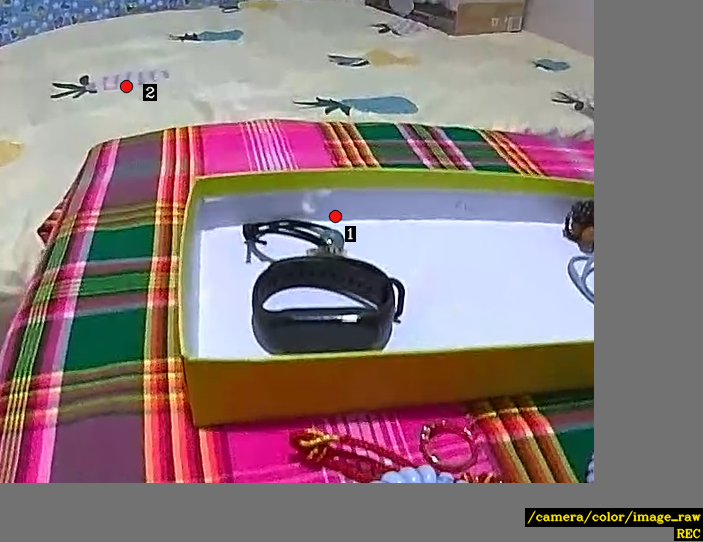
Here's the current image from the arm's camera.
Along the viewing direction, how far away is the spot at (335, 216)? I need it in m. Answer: around 0.328 meters
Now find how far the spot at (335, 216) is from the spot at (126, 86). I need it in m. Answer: around 0.667 meters
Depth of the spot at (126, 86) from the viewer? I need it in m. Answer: around 0.866 meters
